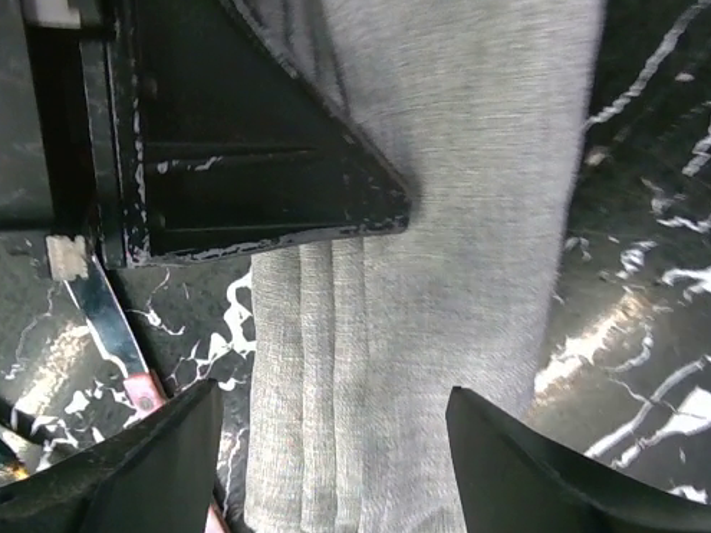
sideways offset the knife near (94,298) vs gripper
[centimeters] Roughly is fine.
Left: 9 cm
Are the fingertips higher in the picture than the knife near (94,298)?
No
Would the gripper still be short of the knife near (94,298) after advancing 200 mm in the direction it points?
No
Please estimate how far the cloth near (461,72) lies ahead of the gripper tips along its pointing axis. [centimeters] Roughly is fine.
7 cm
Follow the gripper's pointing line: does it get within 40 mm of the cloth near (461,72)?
No
